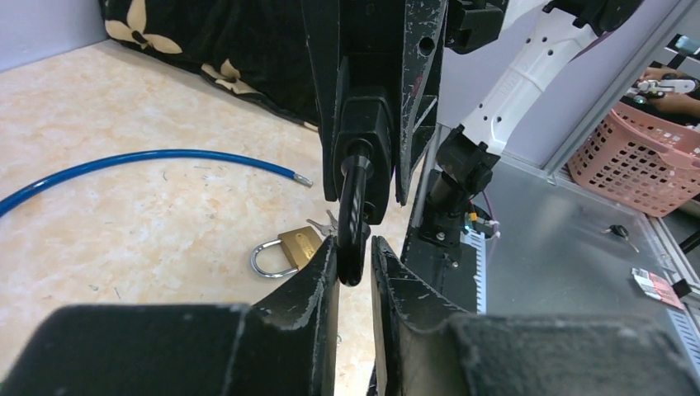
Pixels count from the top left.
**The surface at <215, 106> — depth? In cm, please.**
67 centimetres or so.

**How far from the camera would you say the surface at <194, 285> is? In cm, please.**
That's 41 centimetres.

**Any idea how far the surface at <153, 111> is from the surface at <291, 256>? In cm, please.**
Roughly 38 centimetres.

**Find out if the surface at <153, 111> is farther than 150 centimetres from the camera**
No.

